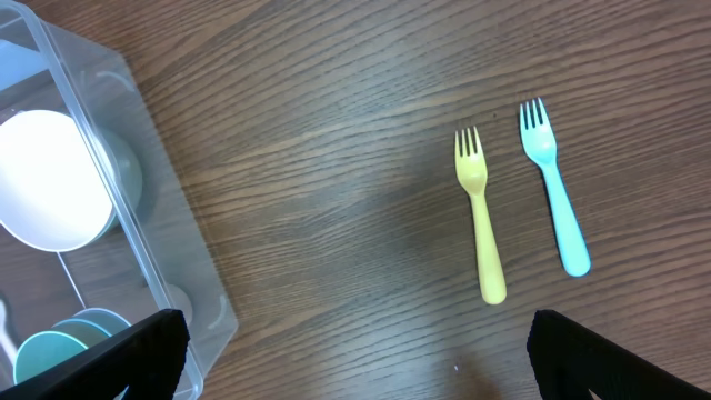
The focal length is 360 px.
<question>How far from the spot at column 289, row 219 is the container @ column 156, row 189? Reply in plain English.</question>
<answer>Roughly 11.8 centimeters.</answer>
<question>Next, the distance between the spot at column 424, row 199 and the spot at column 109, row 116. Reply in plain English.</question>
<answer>I get 26.8 centimeters.</answer>
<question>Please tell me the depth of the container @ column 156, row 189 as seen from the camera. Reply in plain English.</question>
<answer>I'd estimate 31.1 centimeters.</answer>
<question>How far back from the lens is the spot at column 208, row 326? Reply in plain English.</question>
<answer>Roughly 31.2 centimeters from the viewpoint.</answer>
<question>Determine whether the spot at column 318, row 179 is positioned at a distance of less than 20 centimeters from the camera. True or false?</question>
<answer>false</answer>
